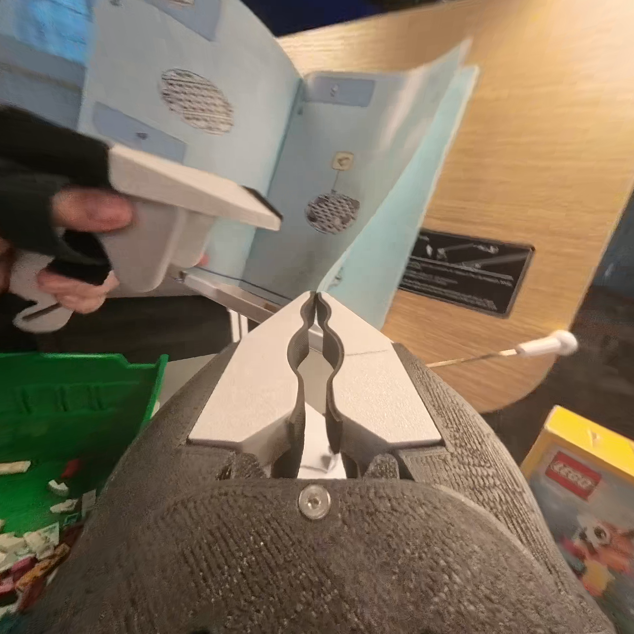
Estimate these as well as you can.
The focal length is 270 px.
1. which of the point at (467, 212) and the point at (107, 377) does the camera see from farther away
point at (107, 377)
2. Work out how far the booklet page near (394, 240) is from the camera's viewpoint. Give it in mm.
169
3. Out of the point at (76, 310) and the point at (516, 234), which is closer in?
point at (516, 234)
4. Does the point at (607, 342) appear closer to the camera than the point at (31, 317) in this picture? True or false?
False.
